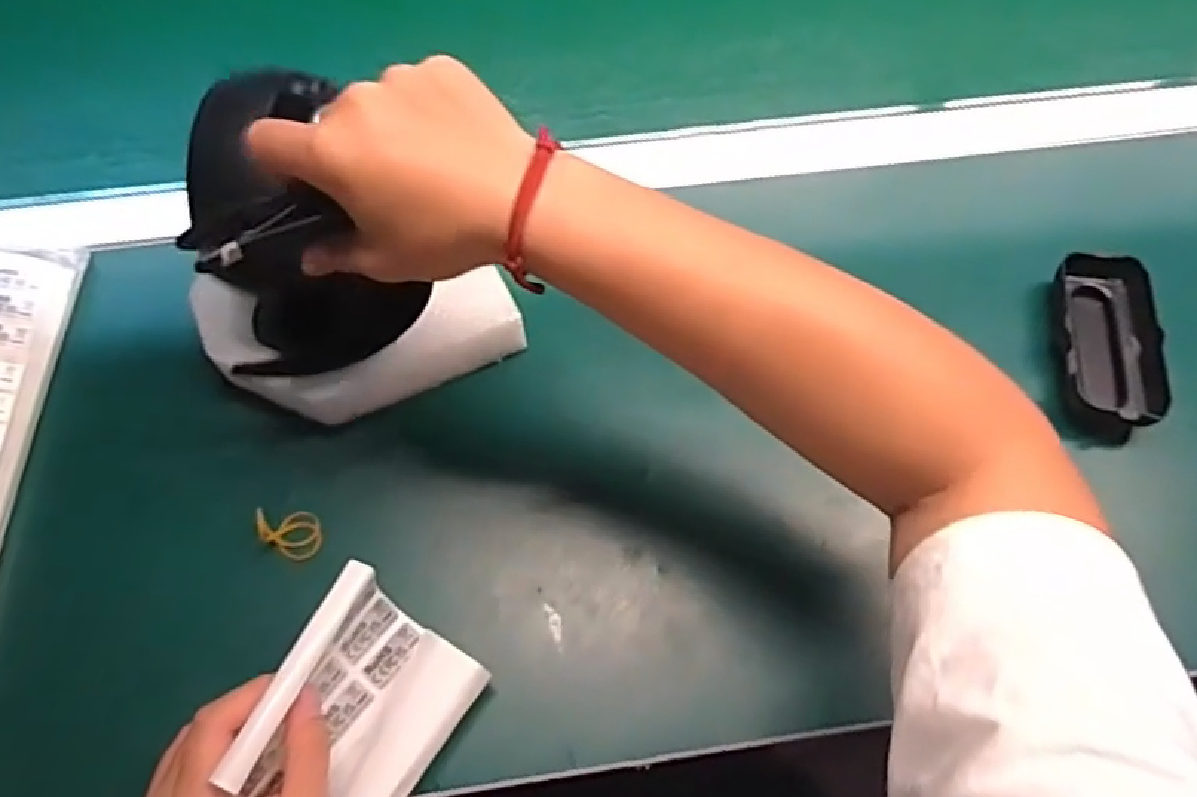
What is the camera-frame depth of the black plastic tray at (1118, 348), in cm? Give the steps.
Edge pixels: (1098, 254), (1122, 443)
Physical size across the view ≈ 11.2 cm
Size in the image = sqrt((1122 - 1098)^2 + (443 - 254)^2) = 191 px
Focal length ≈ 830 px
Depth = focal length * physical size / size in the image = 830 * 11.2 / 191 = 48.7 cm
